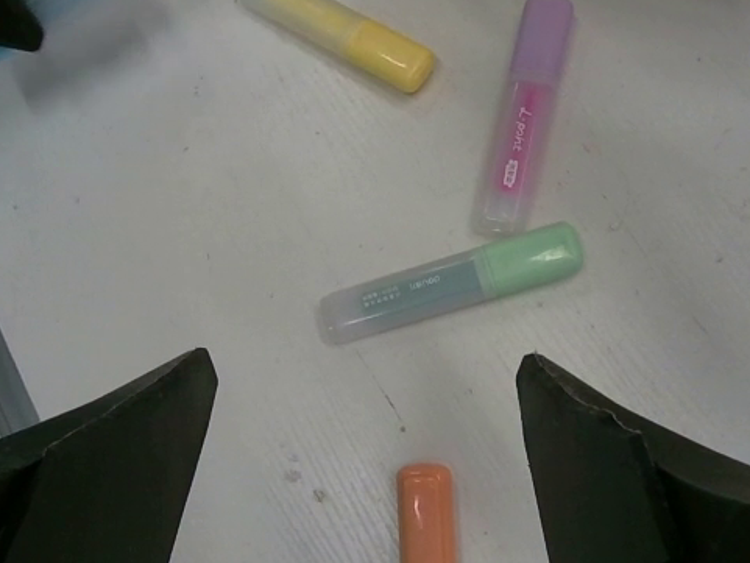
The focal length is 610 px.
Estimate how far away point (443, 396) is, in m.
0.27
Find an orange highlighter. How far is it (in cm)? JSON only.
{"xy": [424, 541], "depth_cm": 24.8}
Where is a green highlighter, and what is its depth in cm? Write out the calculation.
Pixel: (452, 281)
Endpoints: (320, 324), (583, 244)
Span in pixels = √((583 - 320)² + (324 - 244)²) = 275 px
True span ≈ 12.3 cm
Depth = focal length × true span / span in pixels = 610 × 12.3 / 275 = 27.3 cm
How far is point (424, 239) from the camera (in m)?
0.29
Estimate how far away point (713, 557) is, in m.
0.06
